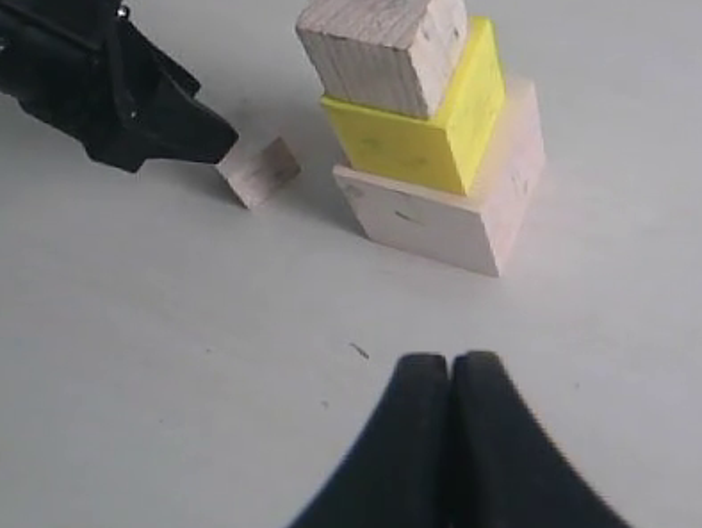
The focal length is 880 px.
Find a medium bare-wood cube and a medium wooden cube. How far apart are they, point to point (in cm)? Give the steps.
Medium bare-wood cube: pixel (383, 25), depth ≈ 33.0 cm
Medium wooden cube: pixel (471, 231), depth ≈ 43.3 cm
Difference across the image ≈ 9.2 cm
Depth difference = 43.3 - 33.0 = 10.3 cm
Distance = √(difference across the image² + depth difference²) = √(9.2² + 10.3²) = 13.8 cm
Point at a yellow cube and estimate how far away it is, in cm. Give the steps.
Pixel: (435, 154)
Opposite edges: (353, 167), (504, 86)
Size in pixels = √((504 - 353)² + (167 - 86)²) = 171 px
Real size ≈ 8.2 cm
Depth = focal length × real size / size in pixels = 880 × 8.2 / 171 = 42.2 cm
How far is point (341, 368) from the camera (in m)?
0.469
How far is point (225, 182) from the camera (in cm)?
54.5
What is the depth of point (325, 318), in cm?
48.5
